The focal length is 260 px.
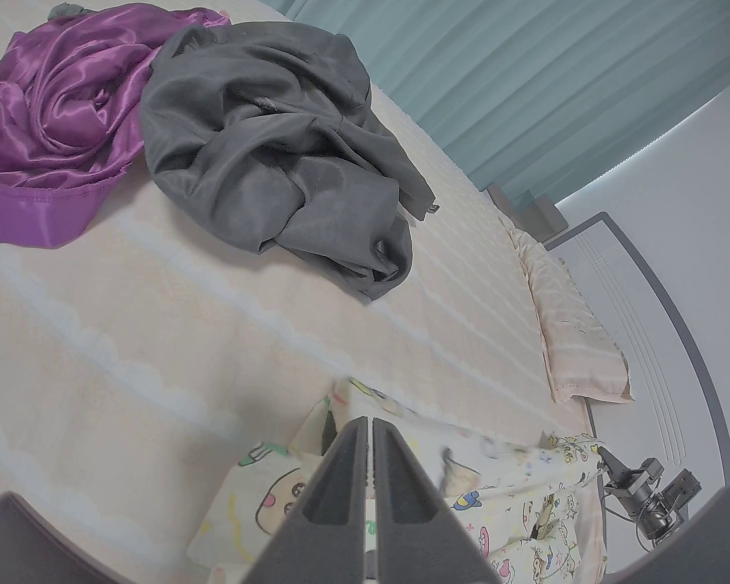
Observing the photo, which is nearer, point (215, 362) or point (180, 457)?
point (180, 457)

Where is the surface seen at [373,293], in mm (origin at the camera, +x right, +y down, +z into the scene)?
(7, 1, 231)

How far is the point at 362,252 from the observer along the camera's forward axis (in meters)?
0.20

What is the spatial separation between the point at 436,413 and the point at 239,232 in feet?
0.77

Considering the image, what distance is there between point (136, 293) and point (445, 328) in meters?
0.31

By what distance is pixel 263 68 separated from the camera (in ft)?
0.47

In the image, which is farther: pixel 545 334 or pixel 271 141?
pixel 545 334

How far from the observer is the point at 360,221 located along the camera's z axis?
19.3cm

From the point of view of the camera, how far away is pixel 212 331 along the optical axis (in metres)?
0.15

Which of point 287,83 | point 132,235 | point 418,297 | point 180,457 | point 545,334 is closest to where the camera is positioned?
point 180,457

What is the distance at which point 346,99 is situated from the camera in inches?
8.09

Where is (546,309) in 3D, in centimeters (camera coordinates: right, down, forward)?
(52.5, 5.2, 65.2)

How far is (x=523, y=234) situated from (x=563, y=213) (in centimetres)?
65.6

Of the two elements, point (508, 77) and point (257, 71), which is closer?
point (257, 71)

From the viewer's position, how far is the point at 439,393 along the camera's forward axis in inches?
10.05

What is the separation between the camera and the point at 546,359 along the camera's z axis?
0.57 m

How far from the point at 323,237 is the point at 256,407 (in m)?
0.12

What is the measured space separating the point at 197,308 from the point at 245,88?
0.517 ft

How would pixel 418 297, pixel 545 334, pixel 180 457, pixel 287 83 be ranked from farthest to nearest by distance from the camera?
pixel 545 334 → pixel 418 297 → pixel 287 83 → pixel 180 457

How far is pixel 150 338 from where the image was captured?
0.12 m

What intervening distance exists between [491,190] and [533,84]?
62.9 cm

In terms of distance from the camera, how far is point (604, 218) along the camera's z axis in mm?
970

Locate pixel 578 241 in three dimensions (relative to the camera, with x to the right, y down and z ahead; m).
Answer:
(1.054, -0.249, 1.041)
